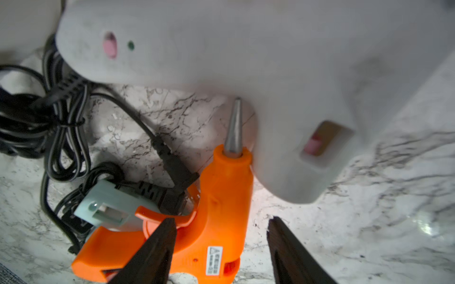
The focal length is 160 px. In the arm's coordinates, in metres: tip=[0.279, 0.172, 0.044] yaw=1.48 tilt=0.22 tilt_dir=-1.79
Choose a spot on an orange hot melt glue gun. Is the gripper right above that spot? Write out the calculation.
Orange hot melt glue gun: at (212, 230)
Spot straight below the gripper: (223, 228)
Error right in the picture ≈ -0.005 m
Error up in the picture ≈ 0.005 m
Picture right, in the arm's axes = (cos(yaw), sin(yaw)) = (cos(1.48), sin(1.48)) = (0.091, 0.996)
Picture up, in the arm's axes = (-sin(yaw), cos(yaw)) = (-0.996, 0.091)
Move = error right × picture right + error up × picture up = -0.005 × (0.091, 0.996) + 0.005 × (-0.996, 0.091) = (-0.005, -0.005) m
Goal = tip + move = (0.279, 0.172) + (-0.005, -0.005) = (0.274, 0.167) m
Distance to move = √((-0.005)² + (-0.005)²) = 0.007 m
Lined up (within 0.02 m)? 0.007 < 0.02, so yes
